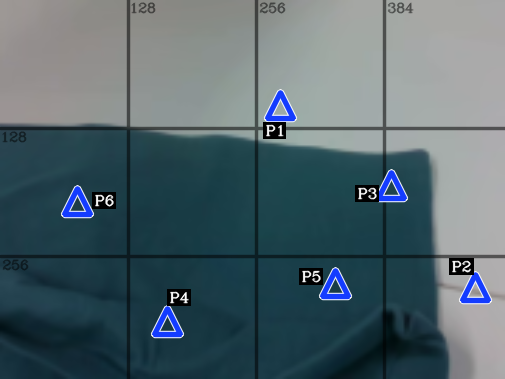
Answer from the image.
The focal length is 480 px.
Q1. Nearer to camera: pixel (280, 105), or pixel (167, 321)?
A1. pixel (167, 321)

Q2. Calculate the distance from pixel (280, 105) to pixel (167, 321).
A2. 27.5 centimetres

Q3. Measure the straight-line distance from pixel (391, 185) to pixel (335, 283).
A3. 11.5 centimetres

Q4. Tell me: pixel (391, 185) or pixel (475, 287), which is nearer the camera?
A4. pixel (475, 287)

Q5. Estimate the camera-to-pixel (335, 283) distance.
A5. 34.5 centimetres

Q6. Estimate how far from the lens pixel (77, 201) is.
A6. 43.5 centimetres

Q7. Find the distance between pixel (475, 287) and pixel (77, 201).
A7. 33.4 centimetres

